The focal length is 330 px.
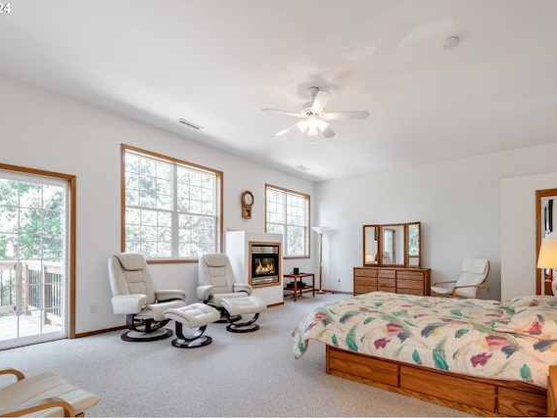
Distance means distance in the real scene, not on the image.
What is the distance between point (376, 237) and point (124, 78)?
611 cm

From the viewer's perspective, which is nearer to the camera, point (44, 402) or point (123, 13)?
point (44, 402)

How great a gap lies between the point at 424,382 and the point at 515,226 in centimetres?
408

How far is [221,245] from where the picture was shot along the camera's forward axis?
6.33 meters

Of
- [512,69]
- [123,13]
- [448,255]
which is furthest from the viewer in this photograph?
[448,255]

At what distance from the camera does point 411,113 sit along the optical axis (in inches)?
175

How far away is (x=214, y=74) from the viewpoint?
11.6 ft

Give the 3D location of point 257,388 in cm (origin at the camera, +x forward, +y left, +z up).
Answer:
(277, 17, -149)

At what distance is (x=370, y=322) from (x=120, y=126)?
4.28 metres

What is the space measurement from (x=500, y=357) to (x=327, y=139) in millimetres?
4125

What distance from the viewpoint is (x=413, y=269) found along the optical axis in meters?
6.89

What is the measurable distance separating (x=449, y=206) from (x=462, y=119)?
2.68 meters

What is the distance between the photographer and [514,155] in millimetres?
6138

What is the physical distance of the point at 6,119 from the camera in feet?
12.4

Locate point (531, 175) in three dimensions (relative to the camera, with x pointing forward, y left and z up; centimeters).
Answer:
(531, -405, 53)

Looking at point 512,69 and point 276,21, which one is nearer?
point 276,21

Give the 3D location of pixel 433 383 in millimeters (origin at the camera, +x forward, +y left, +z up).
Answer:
(2525, -1178, -1327)

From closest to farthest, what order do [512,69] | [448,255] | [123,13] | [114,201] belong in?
[123,13], [512,69], [114,201], [448,255]

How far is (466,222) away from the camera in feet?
21.8

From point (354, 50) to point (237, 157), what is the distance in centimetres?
407

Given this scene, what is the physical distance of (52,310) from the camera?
13.7ft

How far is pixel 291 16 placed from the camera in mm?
2625

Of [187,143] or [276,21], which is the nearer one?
[276,21]
